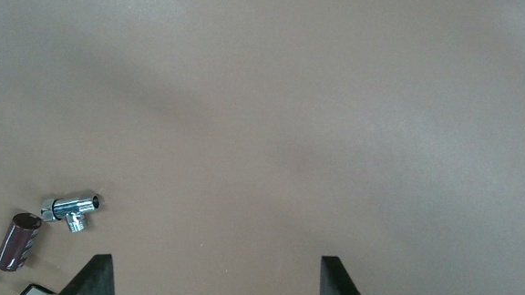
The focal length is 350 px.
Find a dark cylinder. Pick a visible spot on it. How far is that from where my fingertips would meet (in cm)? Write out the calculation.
Where the fingertips would meet: at (216, 275), depth ≈ 16.4 cm
Dark cylinder: at (24, 227), depth ≈ 38.5 cm
Forward = object depth - fingertip depth = 38.5 - 16.4 = 22.1 cm
Right of the fingertips ≈ -22.6 cm
Down from the fingertips ≈ 3.1 cm
Total distance = √(forward² + right² + down²) = √(22.1² + (-22.6)² + 3.1²) = 31.8 cm
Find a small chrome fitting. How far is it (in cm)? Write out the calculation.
Location: (73, 208)
Edge pixels: (69, 198), (72, 231)
Span in the image = √((72 - 69)² + (231 - 198)²) = 33 px
True span ≈ 3.7 cm
Depth = focal length · true span / span in the image = 350 · 3.7 / 33 = 39.2 cm
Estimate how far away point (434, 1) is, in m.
0.34
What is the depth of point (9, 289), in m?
0.43
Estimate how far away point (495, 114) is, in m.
0.36
